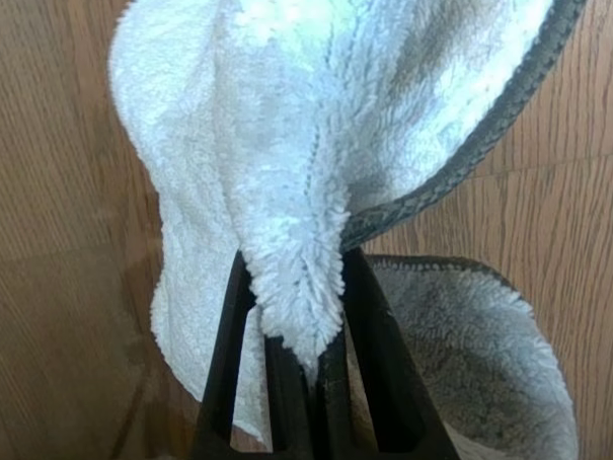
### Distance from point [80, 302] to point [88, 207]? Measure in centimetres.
Looks like 7.7 cm.

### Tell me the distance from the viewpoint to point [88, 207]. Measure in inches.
Approximately 18.0 in.

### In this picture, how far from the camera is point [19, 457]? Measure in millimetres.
I'd estimate 525 mm.

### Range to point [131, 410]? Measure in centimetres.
Maybe 52.2 cm.

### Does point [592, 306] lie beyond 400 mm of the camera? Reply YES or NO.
YES

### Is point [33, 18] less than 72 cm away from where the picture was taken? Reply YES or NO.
YES

